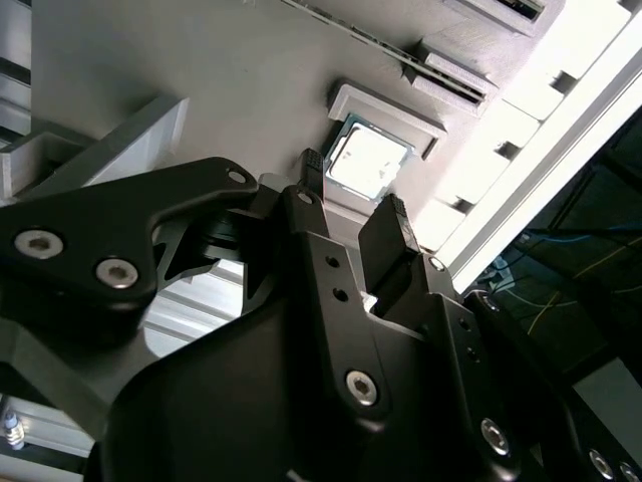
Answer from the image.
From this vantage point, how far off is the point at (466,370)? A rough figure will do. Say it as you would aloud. Eight centimetres.
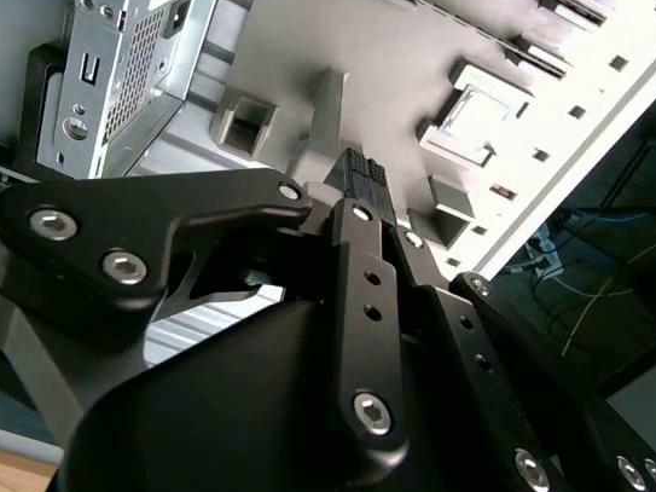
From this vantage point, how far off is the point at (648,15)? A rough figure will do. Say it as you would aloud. Thirty-one centimetres.
